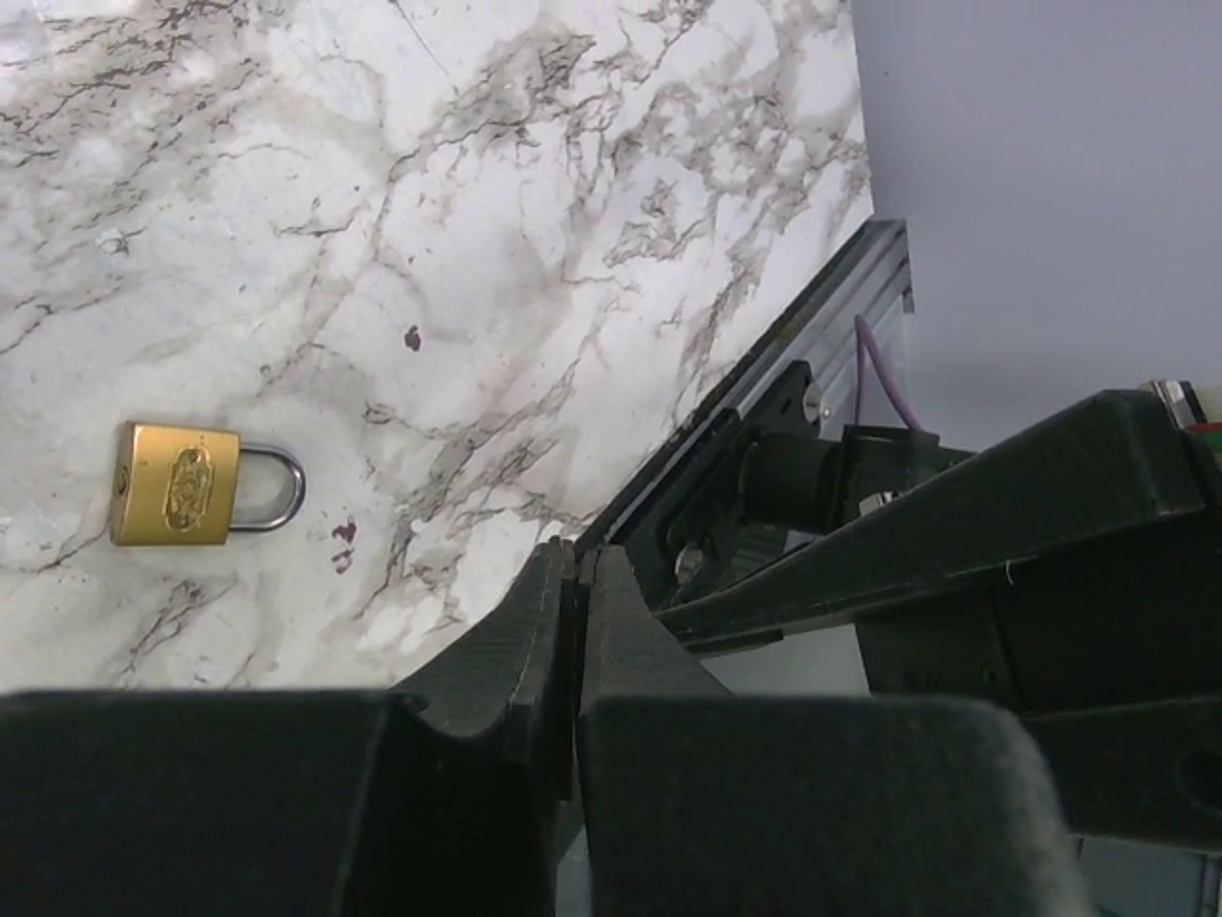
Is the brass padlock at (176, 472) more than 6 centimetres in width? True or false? False
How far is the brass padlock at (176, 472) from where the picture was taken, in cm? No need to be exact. I'd say 22 centimetres.
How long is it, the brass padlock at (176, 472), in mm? around 59 millimetres
